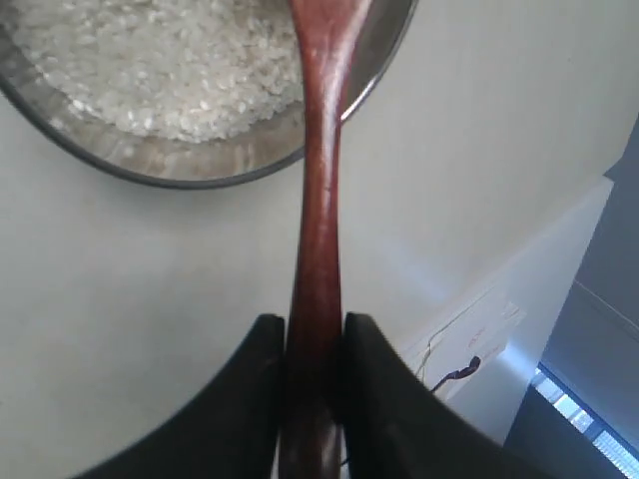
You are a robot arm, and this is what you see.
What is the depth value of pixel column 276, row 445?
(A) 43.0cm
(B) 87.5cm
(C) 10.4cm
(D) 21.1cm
C
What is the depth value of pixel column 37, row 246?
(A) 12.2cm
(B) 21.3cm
B
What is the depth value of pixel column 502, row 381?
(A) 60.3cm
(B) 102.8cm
B
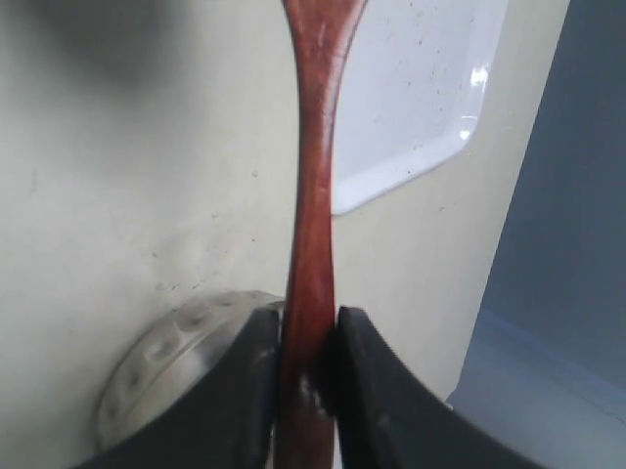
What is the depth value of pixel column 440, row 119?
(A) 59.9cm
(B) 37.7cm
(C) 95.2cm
B
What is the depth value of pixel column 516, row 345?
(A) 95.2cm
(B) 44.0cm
A
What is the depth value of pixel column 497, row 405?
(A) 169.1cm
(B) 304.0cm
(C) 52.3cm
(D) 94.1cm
D
